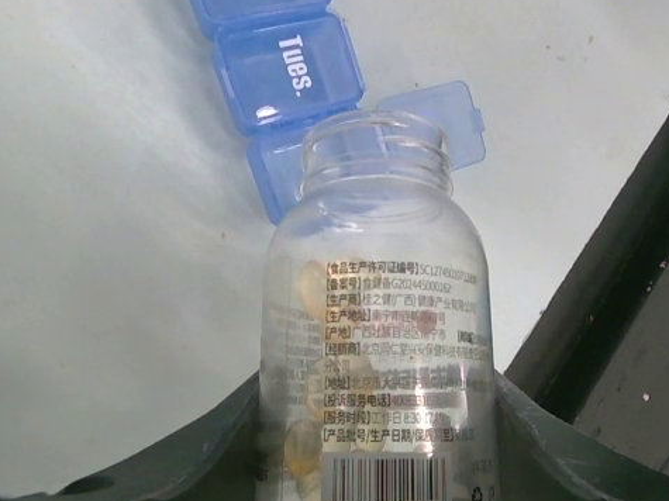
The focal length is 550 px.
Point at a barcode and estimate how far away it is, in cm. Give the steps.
Pixel: (368, 484)
Endpoints: (321, 485), (448, 485)
Apparent size = 448 − 321 = 127 px
Actual size ≈ 2.3 cm
Distance = focal length × actual size / apparent size = 550 × 2.3 / 127 = 10.0 cm
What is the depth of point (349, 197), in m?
0.119
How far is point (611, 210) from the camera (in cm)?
24.8
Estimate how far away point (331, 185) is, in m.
0.122
